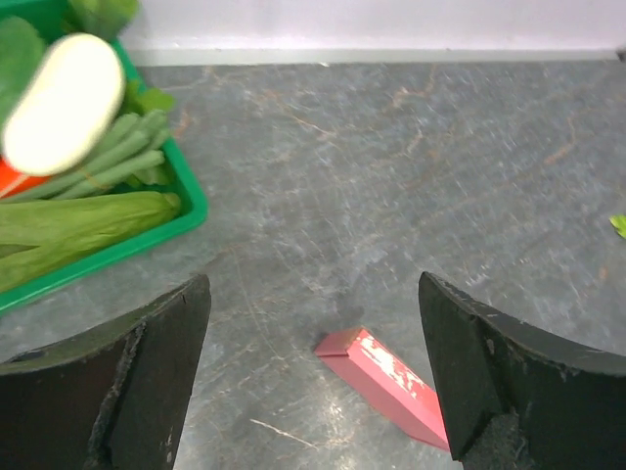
With 12 o'clock as straight ahead, which is closer to the direction of the green crate at (x=51, y=17) for a viewer at the camera looking where it looks: 9 o'clock or 3 o'clock?
9 o'clock
Would it be wrong to say the part of the green crate at (x=51, y=17) is in the left half of the picture?
no
